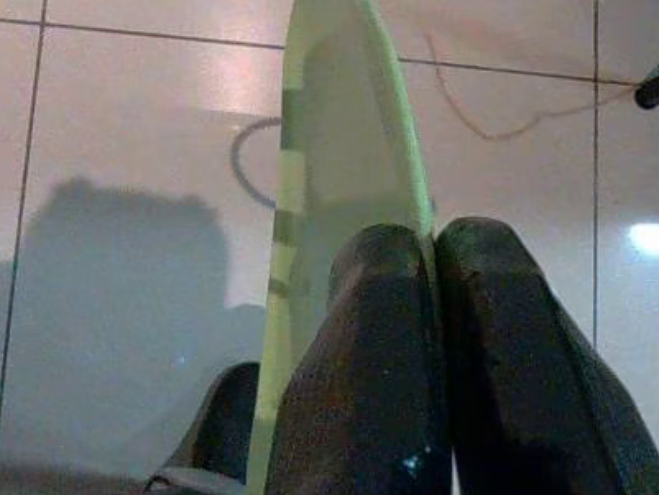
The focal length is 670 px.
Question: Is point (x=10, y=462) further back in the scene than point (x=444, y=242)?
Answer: yes

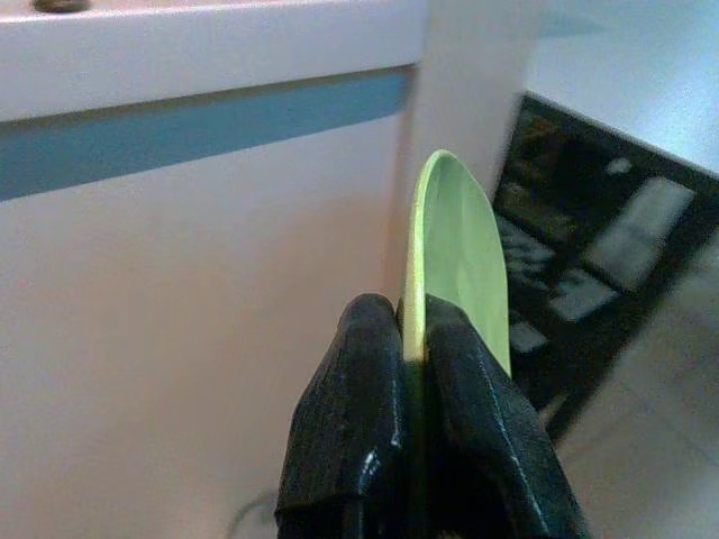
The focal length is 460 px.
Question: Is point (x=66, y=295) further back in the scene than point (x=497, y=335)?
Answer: yes

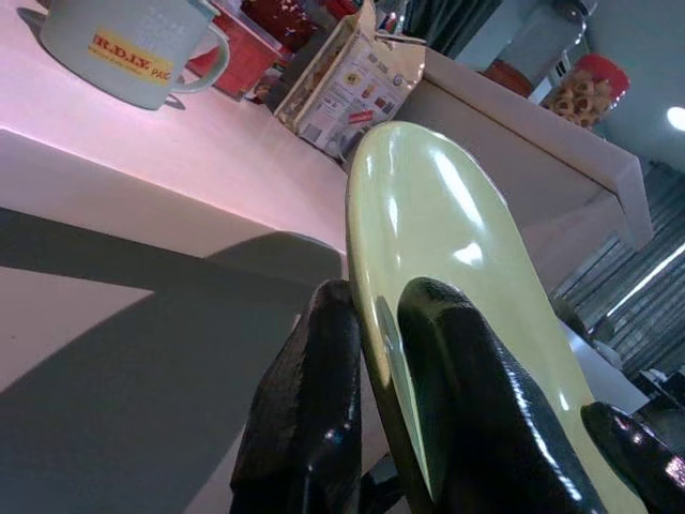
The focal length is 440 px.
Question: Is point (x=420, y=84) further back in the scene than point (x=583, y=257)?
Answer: yes

